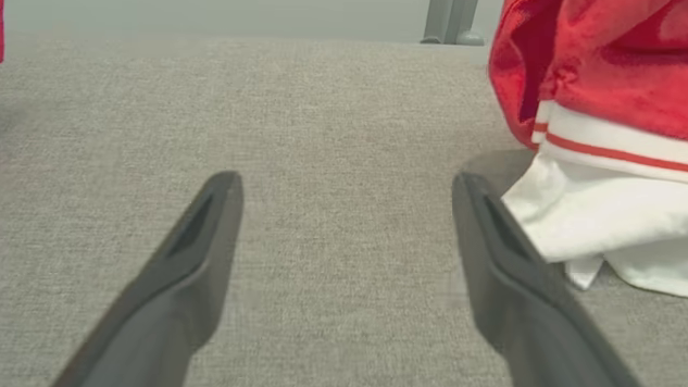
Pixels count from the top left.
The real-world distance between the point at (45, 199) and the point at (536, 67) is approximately 0.218 meters.
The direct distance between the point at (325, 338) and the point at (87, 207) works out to 0.118 meters.
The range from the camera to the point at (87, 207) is 0.225 meters.
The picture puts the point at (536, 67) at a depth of 0.224 meters.
